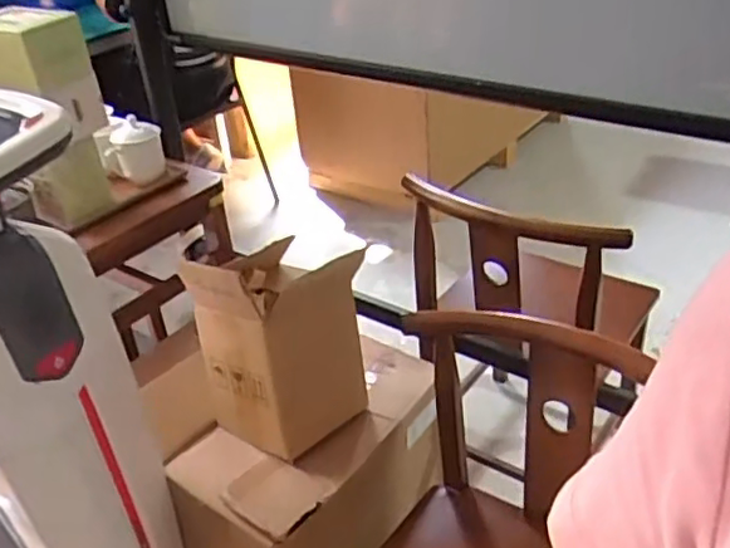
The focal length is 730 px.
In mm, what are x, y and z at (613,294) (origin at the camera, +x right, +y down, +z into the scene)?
(557, 46, 1640)

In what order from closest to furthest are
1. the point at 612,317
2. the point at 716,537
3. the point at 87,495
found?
the point at 716,537
the point at 87,495
the point at 612,317

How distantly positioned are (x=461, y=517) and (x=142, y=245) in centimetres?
79.8

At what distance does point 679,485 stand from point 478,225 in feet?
3.60

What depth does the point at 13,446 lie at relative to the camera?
876 mm

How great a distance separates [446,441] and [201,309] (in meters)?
0.45

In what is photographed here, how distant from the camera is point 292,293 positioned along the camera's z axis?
102.7cm

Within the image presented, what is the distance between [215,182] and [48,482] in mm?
737

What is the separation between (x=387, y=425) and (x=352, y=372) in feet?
0.34

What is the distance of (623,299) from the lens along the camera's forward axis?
1.65 meters

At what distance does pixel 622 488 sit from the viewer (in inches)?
9.83

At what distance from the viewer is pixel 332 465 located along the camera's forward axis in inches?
44.56

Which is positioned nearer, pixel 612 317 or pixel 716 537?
pixel 716 537

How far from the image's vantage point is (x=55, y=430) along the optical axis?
915 millimetres

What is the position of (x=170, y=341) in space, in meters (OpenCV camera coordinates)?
(-0.382, 0.132, 1.438)

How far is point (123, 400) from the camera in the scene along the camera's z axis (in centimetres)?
107.4

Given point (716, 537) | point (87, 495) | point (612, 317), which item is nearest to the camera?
point (716, 537)

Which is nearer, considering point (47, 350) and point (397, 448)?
point (47, 350)

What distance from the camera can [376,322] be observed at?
1.46 meters

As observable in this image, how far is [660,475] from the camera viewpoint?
9.04 inches

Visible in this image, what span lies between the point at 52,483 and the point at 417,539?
528 mm

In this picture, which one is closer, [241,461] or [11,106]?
[11,106]

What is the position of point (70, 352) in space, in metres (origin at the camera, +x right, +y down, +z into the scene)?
(-0.350, 0.093, 0.872)
